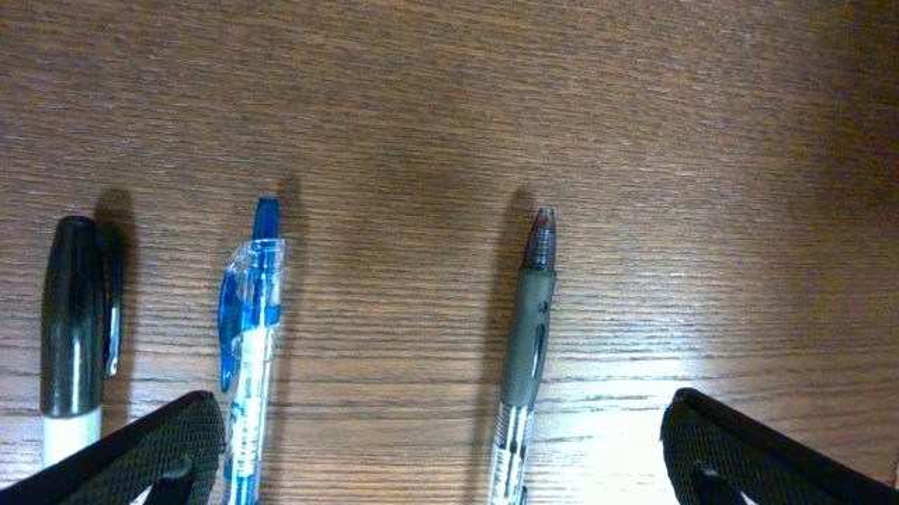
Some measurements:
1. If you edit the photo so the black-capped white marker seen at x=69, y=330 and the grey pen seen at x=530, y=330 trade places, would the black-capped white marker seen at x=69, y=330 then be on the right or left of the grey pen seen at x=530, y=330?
Right
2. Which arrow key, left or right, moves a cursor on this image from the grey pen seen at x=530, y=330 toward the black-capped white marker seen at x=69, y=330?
Left
